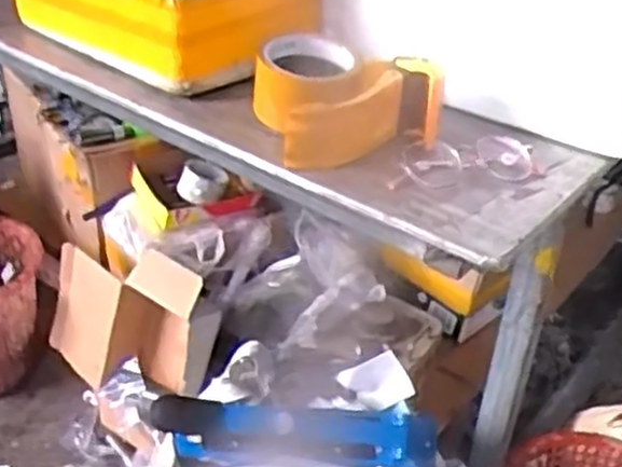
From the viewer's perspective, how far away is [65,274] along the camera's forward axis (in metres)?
1.37

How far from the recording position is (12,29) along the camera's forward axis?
85.1cm

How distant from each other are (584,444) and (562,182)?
0.63m

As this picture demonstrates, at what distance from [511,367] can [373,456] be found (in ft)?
0.65

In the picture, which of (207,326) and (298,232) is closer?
(207,326)

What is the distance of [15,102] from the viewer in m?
1.61

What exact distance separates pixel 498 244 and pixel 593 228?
1403mm

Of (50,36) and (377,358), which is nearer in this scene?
(50,36)

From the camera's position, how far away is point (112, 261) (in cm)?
132.4

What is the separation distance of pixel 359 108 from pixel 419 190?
0.10 m

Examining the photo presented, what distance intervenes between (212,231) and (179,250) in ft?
0.21

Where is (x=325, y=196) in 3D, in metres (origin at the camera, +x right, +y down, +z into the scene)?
(0.011, -0.030, 0.660)

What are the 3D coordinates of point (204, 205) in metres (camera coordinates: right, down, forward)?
(-0.187, -0.049, 1.426)

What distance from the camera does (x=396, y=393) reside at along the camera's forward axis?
98.3 cm

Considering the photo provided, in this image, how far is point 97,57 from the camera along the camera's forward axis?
80.4cm

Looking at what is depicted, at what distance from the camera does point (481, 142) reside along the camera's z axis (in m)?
0.68

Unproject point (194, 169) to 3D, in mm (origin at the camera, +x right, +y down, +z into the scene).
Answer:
(-195, -107, 1364)

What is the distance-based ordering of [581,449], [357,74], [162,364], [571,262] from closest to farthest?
[357,74], [581,449], [162,364], [571,262]

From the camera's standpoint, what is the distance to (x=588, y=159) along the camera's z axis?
2.318ft

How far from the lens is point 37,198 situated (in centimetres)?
162.3

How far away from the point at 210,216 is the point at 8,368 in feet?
1.48

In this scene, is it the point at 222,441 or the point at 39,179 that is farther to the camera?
the point at 39,179

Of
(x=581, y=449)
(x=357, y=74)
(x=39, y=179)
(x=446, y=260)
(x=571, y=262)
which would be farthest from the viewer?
(x=571, y=262)
